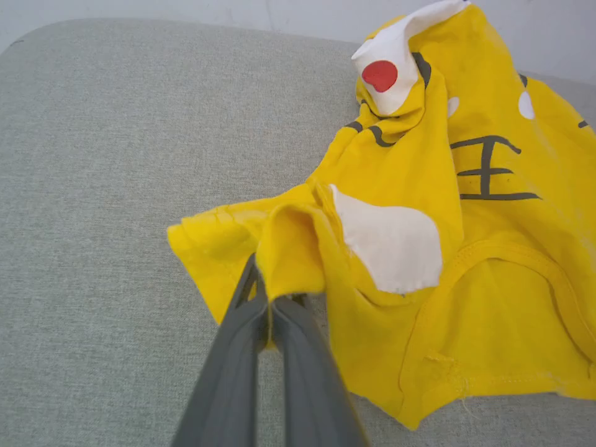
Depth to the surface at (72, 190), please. 7.4 inches
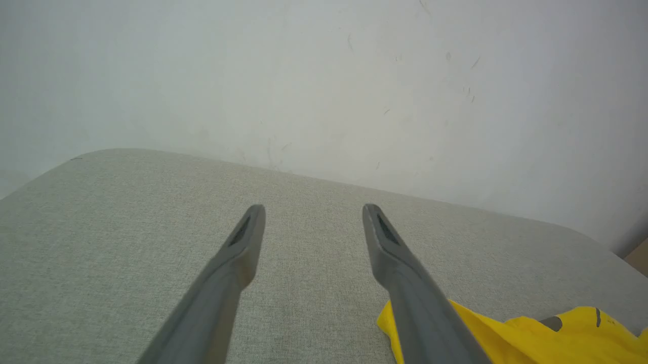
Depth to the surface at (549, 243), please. 17.2 inches
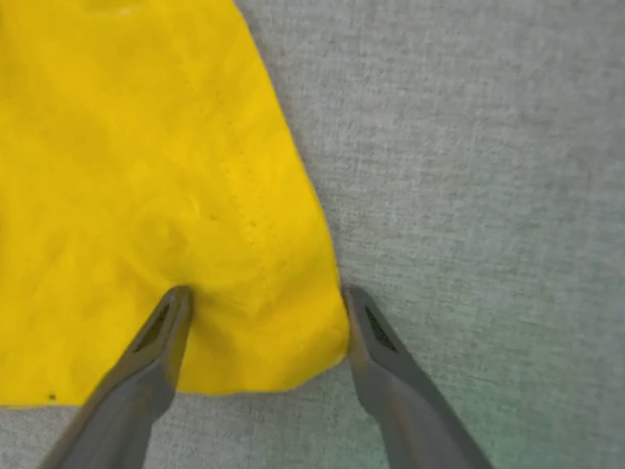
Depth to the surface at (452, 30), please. 3.6 inches
